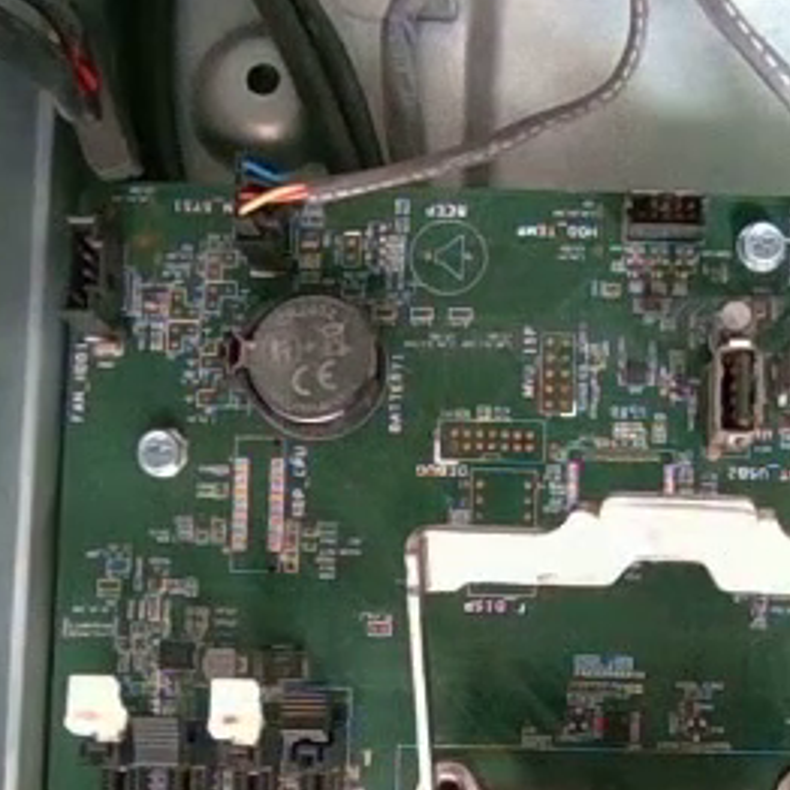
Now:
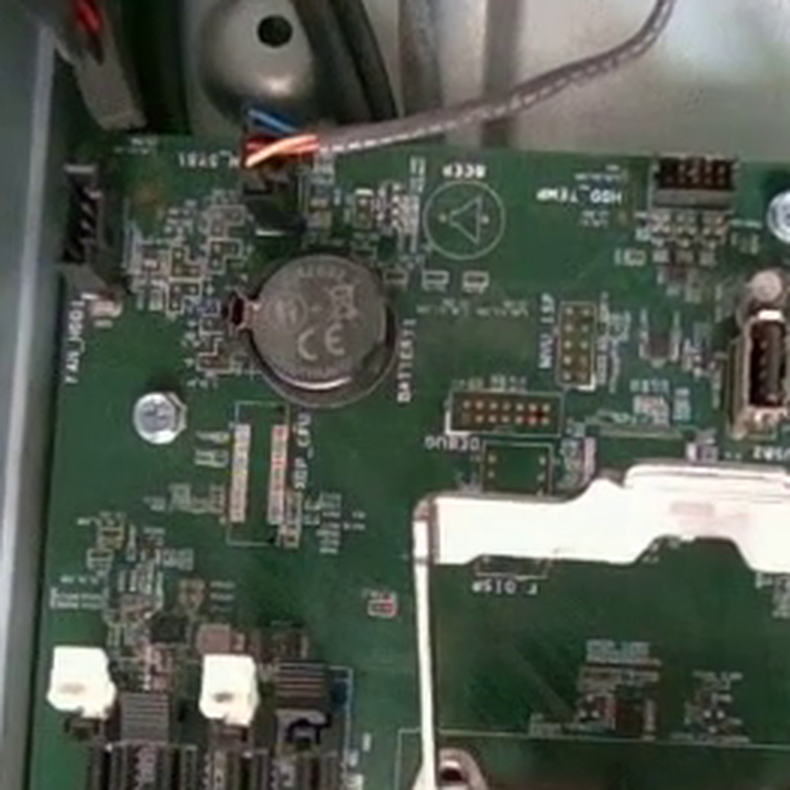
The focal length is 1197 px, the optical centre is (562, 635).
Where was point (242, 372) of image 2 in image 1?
[240, 408]
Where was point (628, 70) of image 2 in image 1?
[600, 114]
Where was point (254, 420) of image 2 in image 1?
[253, 454]
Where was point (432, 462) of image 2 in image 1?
[424, 489]
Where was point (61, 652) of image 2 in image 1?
[75, 680]
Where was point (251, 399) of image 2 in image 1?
[250, 434]
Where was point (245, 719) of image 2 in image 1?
[251, 739]
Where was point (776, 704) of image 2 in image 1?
[755, 711]
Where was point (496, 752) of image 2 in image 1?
[490, 764]
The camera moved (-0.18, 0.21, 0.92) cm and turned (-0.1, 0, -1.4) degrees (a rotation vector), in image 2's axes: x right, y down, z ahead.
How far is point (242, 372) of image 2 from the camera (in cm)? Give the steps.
Match in image 1: (240, 408)
Lens distortion: small
Corrected for the turn = (240, 408) rotated by (0.1, 0, 1.4) degrees = (246, 398)
Parallax in y = 398 - 372 = 26 px
Pixels from centre = 398 - 635 = -237 px
Depth = (focal length * move down - pixels from centre * move ahead) / parallax = (1197 * 0.21 - (-237) * 0.92) / 26 = (251.37 - (-218.04)) / 26 = 469.41 / 26 = 18.1 cm
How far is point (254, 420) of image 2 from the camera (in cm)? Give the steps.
Match in image 1: (253, 454)
Lens distortion: small
Corrected for the turn = (253, 454) rotated by (0.1, 0, 1.4) degrees = (257, 444)
Parallax in y = 444 - 420 = 24 px
Pixels from centre = 444 - 635 = -191 px
Depth = (focal length * move down - pixels from centre * move ahead) / parallax = (1197 * 0.21 - (-191) * 0.92) / 24 = (251.37 - (-175.72)) / 24 = 427.09 / 24 = 17.8 cm
